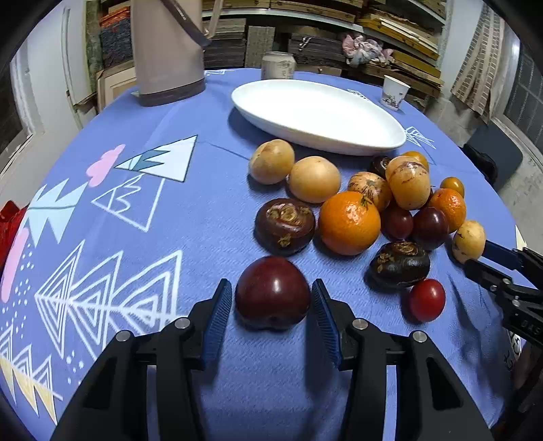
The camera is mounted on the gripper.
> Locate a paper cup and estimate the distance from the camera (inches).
<394, 93>, 15 inches
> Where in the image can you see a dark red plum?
<273, 296>
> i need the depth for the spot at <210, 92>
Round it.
About 14 inches
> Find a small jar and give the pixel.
<279, 65>
